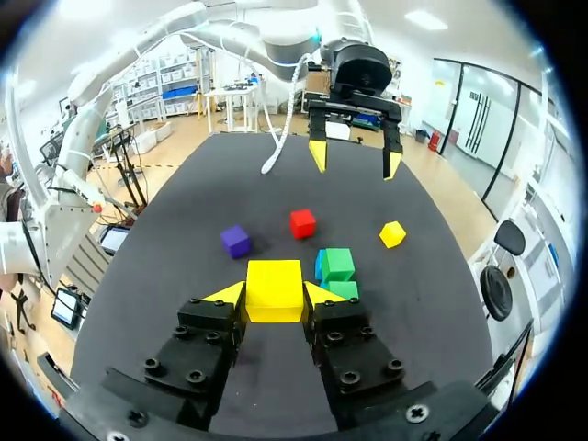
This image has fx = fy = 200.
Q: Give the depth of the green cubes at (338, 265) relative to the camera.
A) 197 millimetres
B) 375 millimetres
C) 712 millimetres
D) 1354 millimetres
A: A
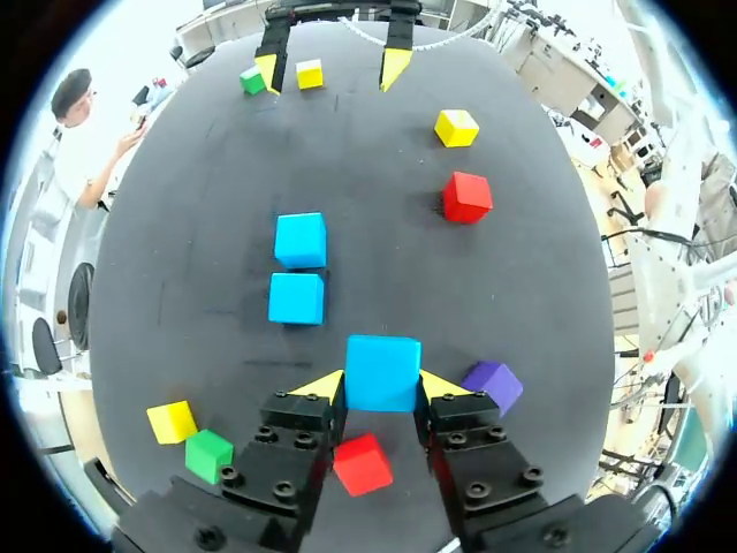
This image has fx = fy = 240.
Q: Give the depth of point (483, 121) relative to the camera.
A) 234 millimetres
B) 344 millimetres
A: A
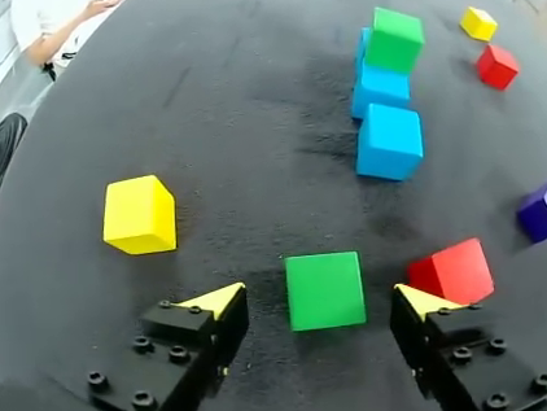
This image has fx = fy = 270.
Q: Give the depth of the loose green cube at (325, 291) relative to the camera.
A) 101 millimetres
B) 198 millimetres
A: A
